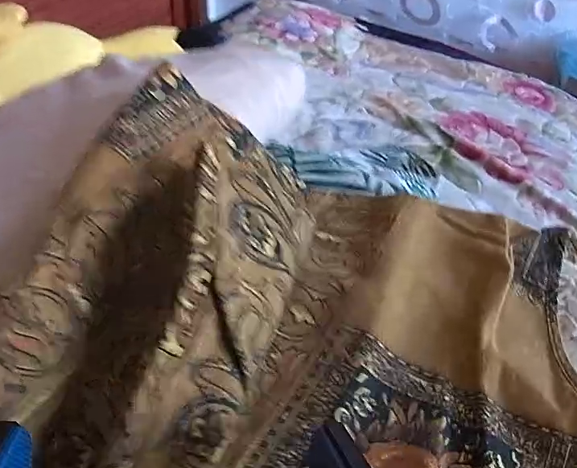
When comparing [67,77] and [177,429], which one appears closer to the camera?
[177,429]

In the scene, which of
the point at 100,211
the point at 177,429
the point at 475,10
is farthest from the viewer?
the point at 475,10

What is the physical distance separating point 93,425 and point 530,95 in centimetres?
117.5

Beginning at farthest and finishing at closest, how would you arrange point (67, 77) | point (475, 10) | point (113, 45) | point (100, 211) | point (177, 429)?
point (475, 10), point (113, 45), point (67, 77), point (100, 211), point (177, 429)

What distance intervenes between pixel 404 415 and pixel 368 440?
0.048 ft

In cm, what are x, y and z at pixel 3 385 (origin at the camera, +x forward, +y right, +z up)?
(10.8, -7.3, -3.9)

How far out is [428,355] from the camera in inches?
6.18

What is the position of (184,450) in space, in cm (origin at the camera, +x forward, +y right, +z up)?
(12.1, -2.6, -5.7)

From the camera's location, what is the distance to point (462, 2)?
1.600 m

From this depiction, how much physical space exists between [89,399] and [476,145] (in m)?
0.832

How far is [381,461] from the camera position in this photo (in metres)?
0.129

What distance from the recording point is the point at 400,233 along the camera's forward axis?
196 mm

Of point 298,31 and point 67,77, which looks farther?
point 298,31

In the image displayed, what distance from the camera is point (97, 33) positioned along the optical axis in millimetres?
865

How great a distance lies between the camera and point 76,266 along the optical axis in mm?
133

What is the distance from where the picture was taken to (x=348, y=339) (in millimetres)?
159

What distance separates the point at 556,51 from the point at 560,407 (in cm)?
181.5

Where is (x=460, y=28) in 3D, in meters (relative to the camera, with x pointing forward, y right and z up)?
(1.659, 0.669, 0.762)

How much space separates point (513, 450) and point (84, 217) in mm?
150

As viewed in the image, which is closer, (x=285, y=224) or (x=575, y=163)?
(x=285, y=224)

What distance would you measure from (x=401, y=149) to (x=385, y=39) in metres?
0.521

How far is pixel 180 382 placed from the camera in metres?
0.124

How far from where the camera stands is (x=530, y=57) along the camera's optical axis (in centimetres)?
159.6
